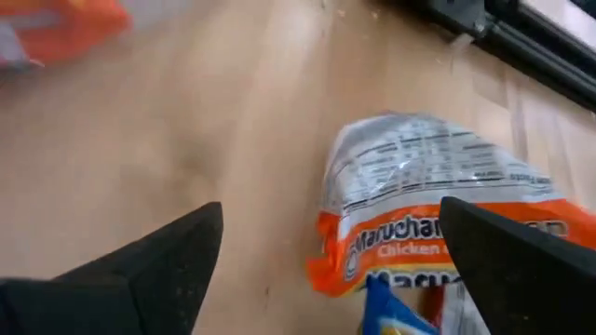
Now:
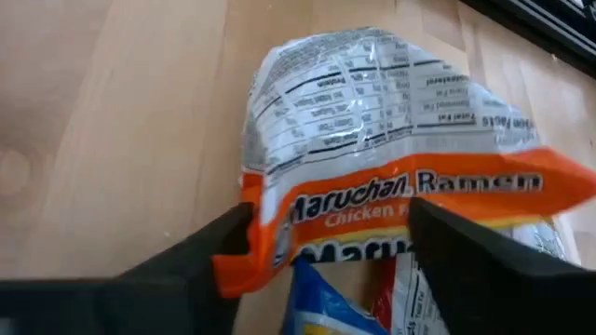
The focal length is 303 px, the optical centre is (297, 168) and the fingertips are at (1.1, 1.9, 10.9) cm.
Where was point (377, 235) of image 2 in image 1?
[425, 269]
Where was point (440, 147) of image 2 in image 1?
[477, 197]
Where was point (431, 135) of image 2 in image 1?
[469, 187]
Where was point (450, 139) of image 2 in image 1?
[484, 191]
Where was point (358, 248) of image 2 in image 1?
[408, 277]
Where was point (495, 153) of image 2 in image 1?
[522, 202]
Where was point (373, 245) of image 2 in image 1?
[422, 276]
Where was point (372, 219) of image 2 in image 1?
[419, 254]
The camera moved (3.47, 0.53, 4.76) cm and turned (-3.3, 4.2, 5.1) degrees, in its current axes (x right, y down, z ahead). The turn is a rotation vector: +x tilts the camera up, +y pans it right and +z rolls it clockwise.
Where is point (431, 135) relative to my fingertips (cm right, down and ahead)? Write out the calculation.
Match in image 1: (469, 187)
Lens distortion: small
With the camera's turn undone = (469, 187) rotated by (3.3, -4.2, -5.1) degrees = (441, 155)
Parallax in y = 155 - 135 = 20 px
Pixels from centre = 155 - 168 = -13 px
Depth = (focal length · move down - pixels from centre · move ahead) / parallax = (303 · 0.53 - (-13) · 4.76) / 20 = (160.59 - (-61.88)) / 20 = 222.47 / 20 = 11.1 cm
Right of the camera = (x - centre x) · depth / focal length = (431 - 297) · 11.1 / 303 = 4.9 cm
Down from the camera = (y - centre y) · depth / focal length = (135 - 168) · 11.1 / 303 = -1.2 cm
Offset = (right, down, depth) - fingertips = (4.9, -1.2, 11.1) - (1.1, 1.9, 10.9) = (3.8, -3.1, 0.2) cm
Between the fingers? no
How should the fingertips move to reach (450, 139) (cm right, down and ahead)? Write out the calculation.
Match in image 1: (484, 191)
Lens distortion: too large to triangulate
Depth ≈ 12.0 cm
Right of the camera = (x - centre x) · depth / focal length = (450 - 297) · 12.0 / 303 = 6.1 cm
Down from the camera = (y - centre y) · depth / focal length = (139 - 168) · 12.0 / 303 = -1.1 cm
Offset = (right, down, depth) - fingertips = (6.1, -1.1, 12.0) - (1.1, 1.9, 10.9) = (5.0, -3.0, 1.1) cm
Between the fingers? no
